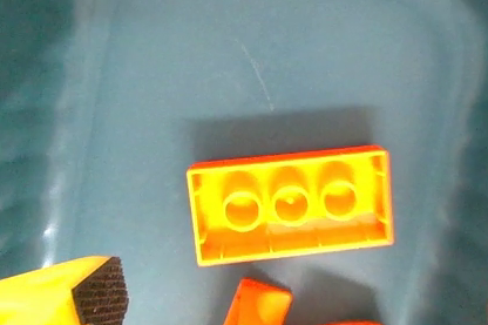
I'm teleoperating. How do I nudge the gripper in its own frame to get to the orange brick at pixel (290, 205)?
0.6 cm to the left, then 2.4 cm down, then 5.5 cm forward.
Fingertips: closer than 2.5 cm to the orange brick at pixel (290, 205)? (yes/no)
No.
